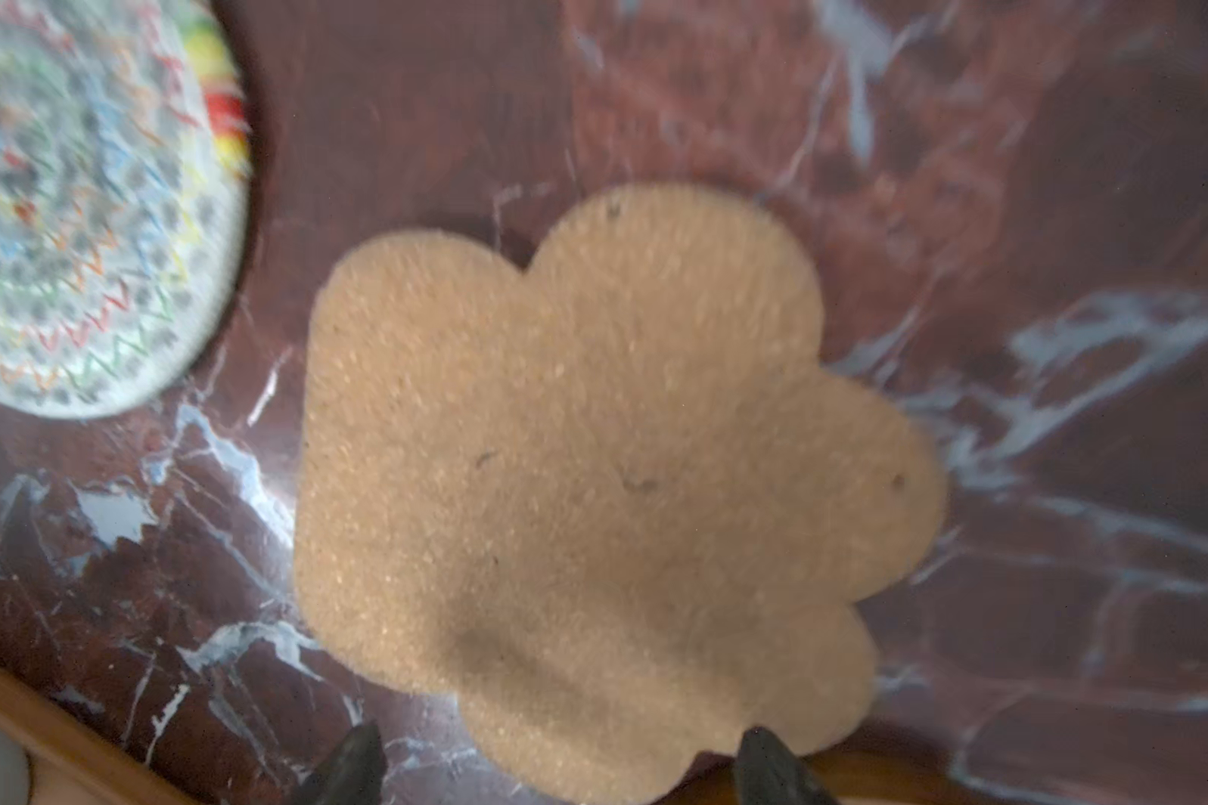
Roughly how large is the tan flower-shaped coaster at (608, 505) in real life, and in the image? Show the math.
Physical span ~ 12.4 cm
Edge pixels: (295, 563), (922, 436)
Apparent span = sqrt((922 - 295)**2 + (563 - 436)**2) = 640 px
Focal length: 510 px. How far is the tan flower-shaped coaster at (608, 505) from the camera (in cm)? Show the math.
Depth = focal length * physical span / apparent span = 510 * 12.4 / 640 = 9.9 cm
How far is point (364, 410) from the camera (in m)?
0.102
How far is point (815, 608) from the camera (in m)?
0.096
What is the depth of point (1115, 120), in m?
0.079
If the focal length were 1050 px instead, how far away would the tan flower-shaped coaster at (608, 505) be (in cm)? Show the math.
Depth = focal length * physical span / apparent span = 1050 * 12.4 / 640 = 20.3 cm
